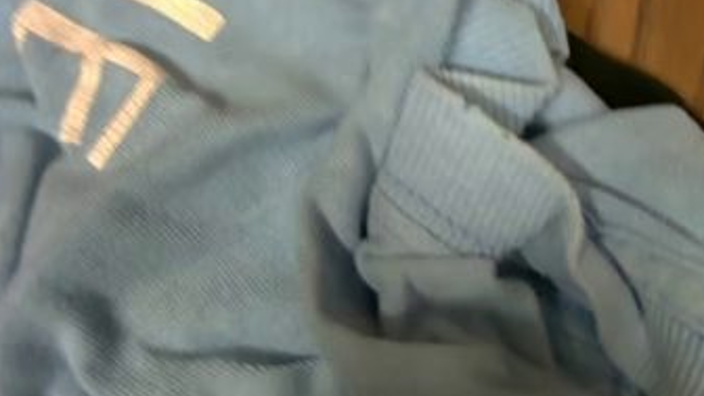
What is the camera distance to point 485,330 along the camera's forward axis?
3.97 inches

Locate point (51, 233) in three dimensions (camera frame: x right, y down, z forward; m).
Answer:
(-0.048, 0.006, 0.119)

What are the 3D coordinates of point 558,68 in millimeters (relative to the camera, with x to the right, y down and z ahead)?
(33, -21, 105)

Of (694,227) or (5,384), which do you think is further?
(5,384)

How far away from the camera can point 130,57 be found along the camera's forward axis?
12.4 cm

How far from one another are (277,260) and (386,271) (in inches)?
0.84

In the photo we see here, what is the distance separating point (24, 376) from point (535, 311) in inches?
3.27

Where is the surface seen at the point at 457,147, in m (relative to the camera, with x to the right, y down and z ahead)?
(0.016, -0.007, 0.099)

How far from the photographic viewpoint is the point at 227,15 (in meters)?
0.121

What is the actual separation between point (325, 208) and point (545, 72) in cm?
4.0

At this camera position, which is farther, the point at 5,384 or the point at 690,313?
the point at 5,384

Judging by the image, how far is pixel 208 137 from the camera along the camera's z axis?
0.384 ft

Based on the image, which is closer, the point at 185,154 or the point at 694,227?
the point at 694,227

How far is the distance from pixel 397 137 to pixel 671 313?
0.048 metres

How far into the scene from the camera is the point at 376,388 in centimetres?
10.2

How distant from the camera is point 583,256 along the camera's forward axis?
9.5 centimetres

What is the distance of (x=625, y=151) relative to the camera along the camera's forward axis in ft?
0.319

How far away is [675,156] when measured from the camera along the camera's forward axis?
95mm

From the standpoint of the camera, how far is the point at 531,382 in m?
0.099

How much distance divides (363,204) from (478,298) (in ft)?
0.075

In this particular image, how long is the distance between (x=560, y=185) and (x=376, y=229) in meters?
0.029
